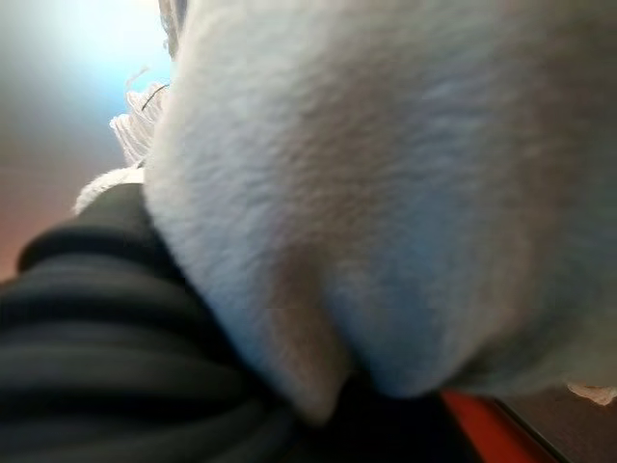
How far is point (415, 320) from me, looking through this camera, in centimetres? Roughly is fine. Point (415, 320) sits about 6 centimetres away.
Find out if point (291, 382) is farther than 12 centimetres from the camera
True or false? false
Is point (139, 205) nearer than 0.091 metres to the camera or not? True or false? true
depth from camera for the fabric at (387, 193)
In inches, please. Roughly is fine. Its depth is about 2 inches.
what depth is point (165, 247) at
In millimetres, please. About 57 millimetres.
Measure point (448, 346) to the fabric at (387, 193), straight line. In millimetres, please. Estimated: 31 millimetres.
